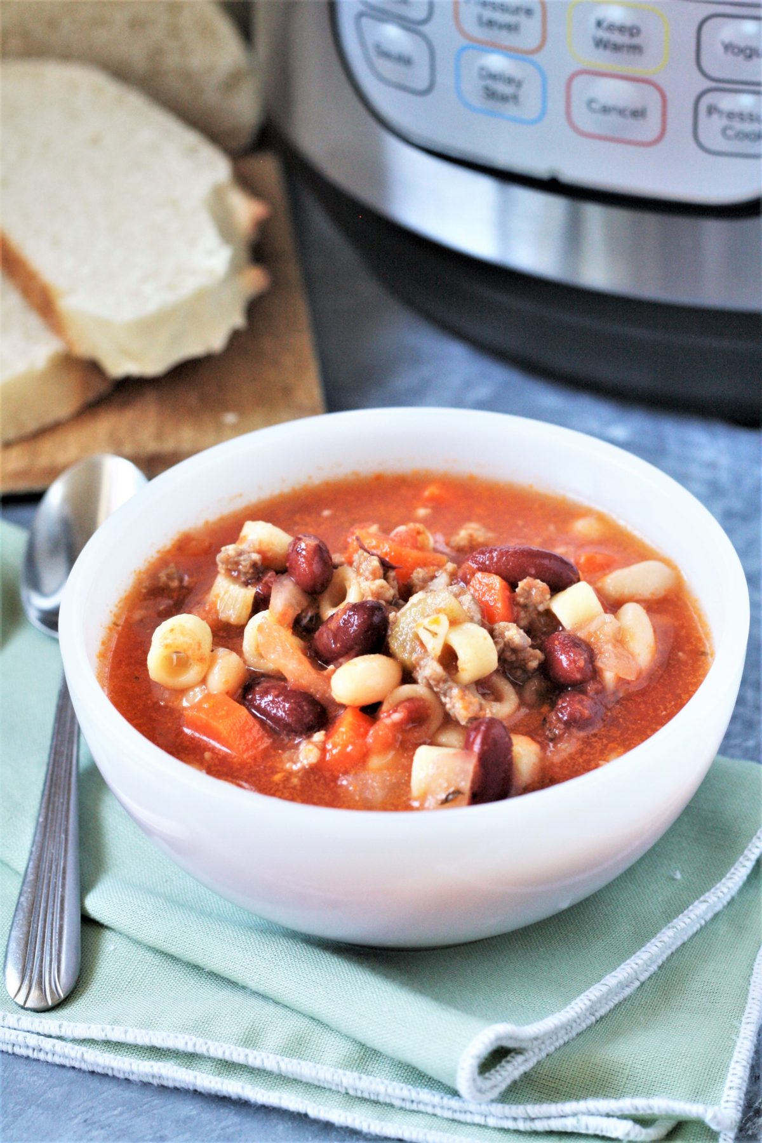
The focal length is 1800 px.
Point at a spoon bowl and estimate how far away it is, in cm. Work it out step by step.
Location: (71, 528)
Edges: (25, 613), (110, 455)
Size in the image = √((110 − 25)² + (613 − 455)²) = 179 px
True size ≈ 4.2 cm
Distance = focal length × true size ÷ size in the image = 1800 × 4.2 ÷ 179 = 42.2 cm
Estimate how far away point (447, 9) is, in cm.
41.8
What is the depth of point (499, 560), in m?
0.339
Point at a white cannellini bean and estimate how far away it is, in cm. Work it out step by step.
Location: (637, 582)
Edges: (597, 588), (676, 575)
Size in the image = √((676 − 597)² + (588 − 575)²) = 80 px
True size ≈ 1.6 cm
Distance = focal length × true size ÷ size in the image = 1800 × 1.6 ÷ 80 = 36.0 cm
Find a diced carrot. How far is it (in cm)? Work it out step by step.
Location: (393, 554)
Edges: (350, 541), (442, 566)
Size in the image = √((442 − 350)² + (566 − 541)²) = 95 px
True size ≈ 1.9 cm
Distance = focal length × true size ÷ size in the image = 1800 × 1.9 ÷ 95 = 36.0 cm
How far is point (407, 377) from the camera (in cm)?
51.8
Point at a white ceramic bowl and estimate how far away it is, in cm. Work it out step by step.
Location: (408, 848)
Edges: (82, 717), (739, 677)
Size in the image = √((739 − 82)² + (717 − 677)²) = 658 px
True size ≈ 11.1 cm
Distance = focal length × true size ÷ size in the image = 1800 × 11.1 ÷ 658 = 30.4 cm
